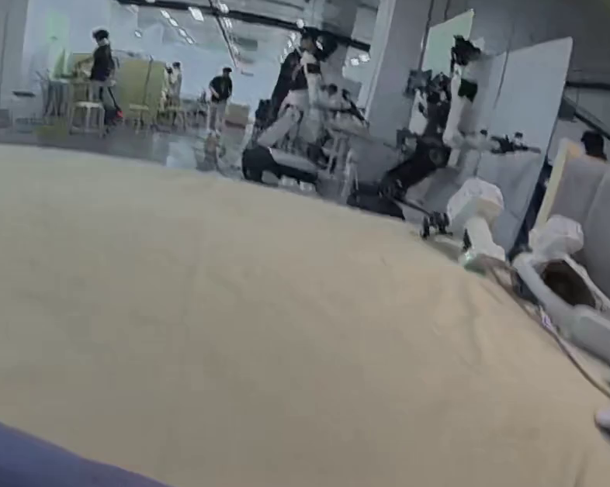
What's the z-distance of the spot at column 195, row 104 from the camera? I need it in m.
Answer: Depth: 6.45 metres.
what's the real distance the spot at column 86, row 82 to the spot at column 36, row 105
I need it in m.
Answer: Roughly 0.89 metres in a straight line.
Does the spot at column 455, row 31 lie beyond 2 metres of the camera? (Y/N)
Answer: Y
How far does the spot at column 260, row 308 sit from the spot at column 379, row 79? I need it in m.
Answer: I'd say 5.90 metres.
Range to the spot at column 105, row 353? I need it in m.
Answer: Close to 0.24 metres.
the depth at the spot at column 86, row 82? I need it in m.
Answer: Roughly 5.60 metres.
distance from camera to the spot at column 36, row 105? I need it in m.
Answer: Estimated at 5.65 metres.
